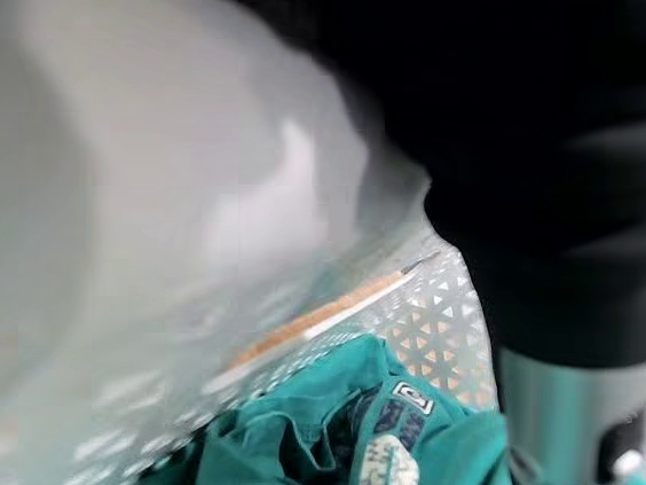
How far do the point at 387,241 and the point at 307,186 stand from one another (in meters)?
0.05

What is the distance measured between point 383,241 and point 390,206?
0.063ft

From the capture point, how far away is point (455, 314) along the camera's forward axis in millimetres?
267

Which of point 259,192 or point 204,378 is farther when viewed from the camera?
point 204,378

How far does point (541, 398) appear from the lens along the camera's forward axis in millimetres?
67

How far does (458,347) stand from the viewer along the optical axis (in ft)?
0.87

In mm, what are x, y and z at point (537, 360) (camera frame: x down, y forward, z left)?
(21, 64, -38)

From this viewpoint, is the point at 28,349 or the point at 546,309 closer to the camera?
the point at 28,349

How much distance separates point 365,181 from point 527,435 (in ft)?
0.20

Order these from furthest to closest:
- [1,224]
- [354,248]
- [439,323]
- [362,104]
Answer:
[439,323] → [354,248] → [362,104] → [1,224]

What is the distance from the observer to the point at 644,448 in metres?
0.07

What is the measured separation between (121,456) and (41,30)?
0.10 meters

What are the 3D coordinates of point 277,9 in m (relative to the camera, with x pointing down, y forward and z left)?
(-0.024, 0.038, 0.005)

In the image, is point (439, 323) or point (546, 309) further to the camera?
point (439, 323)

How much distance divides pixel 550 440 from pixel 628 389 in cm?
1.8

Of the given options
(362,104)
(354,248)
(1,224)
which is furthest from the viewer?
(354,248)

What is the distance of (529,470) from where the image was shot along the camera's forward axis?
7.6 cm

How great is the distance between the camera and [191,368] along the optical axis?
72 mm

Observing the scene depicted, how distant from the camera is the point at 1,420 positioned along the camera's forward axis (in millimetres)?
42

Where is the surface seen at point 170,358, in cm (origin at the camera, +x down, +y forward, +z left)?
(2.0, 6.1, 2.6)

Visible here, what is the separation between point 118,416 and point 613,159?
0.09 m

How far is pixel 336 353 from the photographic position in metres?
0.22

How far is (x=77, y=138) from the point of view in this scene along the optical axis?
28mm
